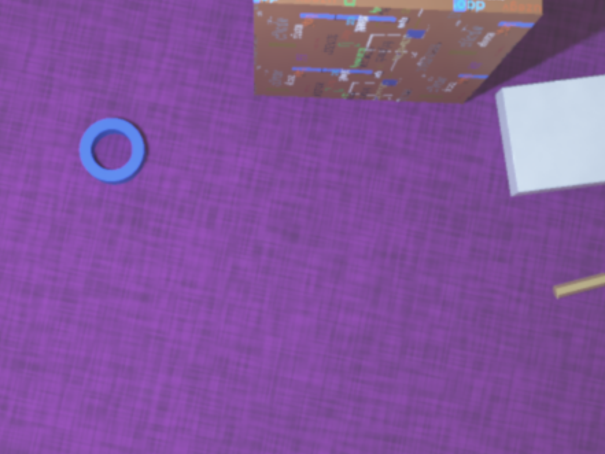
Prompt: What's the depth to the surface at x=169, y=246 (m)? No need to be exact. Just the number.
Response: 0.78

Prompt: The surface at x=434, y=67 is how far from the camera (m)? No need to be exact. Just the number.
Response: 0.71

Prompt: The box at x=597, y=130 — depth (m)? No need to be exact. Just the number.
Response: 0.79

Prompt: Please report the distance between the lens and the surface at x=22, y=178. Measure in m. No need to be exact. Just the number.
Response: 0.78

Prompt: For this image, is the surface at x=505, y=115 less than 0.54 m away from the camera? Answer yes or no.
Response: No

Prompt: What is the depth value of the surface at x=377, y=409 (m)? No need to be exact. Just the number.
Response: 0.78

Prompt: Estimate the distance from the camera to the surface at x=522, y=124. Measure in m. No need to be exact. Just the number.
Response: 0.78

